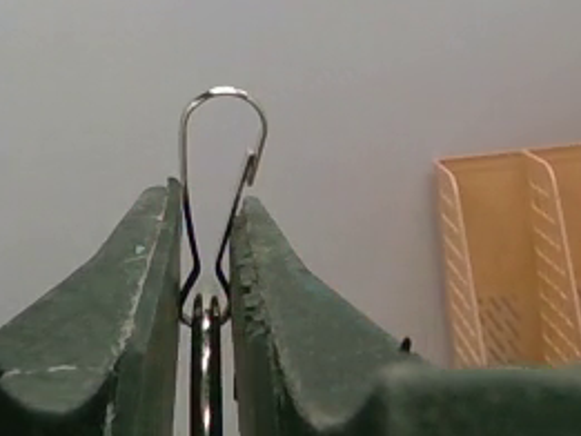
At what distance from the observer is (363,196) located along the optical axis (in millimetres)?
789

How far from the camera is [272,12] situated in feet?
2.386

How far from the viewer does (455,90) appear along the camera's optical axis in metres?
0.811

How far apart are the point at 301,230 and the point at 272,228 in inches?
25.21

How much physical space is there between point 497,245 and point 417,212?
8.0 centimetres

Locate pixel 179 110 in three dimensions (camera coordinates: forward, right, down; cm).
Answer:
(70.6, -9.1, -8.8)

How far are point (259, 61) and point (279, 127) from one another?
0.060 meters

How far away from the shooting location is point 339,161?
774mm

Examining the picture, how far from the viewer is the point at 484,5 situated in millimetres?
808

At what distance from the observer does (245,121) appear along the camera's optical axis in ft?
2.403

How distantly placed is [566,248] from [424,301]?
5.64 inches

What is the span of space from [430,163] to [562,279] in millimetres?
149

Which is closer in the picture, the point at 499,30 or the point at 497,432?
the point at 497,432

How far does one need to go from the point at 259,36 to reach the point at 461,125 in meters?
0.217

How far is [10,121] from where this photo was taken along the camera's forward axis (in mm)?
650

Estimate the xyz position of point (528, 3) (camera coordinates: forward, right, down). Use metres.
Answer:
(0.825, 0.224, -0.203)

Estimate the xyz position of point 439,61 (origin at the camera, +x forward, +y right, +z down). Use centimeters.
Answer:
(80.0, 13.6, -14.4)

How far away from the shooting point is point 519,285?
2.734 ft

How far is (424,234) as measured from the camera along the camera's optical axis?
0.820 metres
